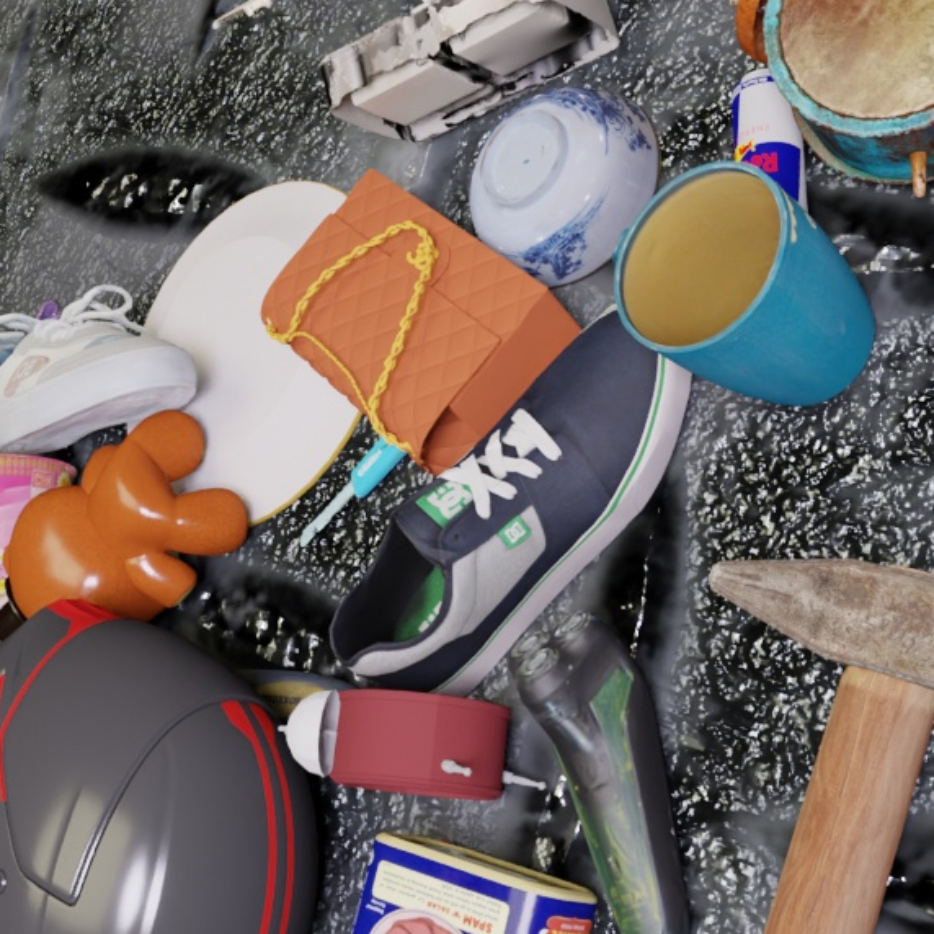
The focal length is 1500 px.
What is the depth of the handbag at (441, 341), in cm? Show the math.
Endpoints: (315, 228), (512, 404)
Real size: about 14.0 cm
Apparent size = sqrt((512 - 315)^2 + (404 - 228)^2) = 264 px
Depth = focal length * real size / apparent size = 1500 * 14.0 / 264 = 79.5 cm
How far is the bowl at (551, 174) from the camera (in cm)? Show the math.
Endpoints: (623, 98), (513, 263)
Real size: about 10.4 cm
Apparent size = sqrt((623 - 513)^2 + (263 - 98)^2) = 198 px
Depth = focal length * real size / apparent size = 1500 * 10.4 / 198 = 78.8 cm
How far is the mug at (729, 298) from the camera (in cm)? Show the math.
Endpoints: (646, 207), (848, 387)
Real size: about 11.9 cm
Apparent size = sqrt((848 - 646)^2 + (387 - 207)^2) = 271 px
Depth = focal length * real size / apparent size = 1500 * 11.9 / 271 = 65.9 cm
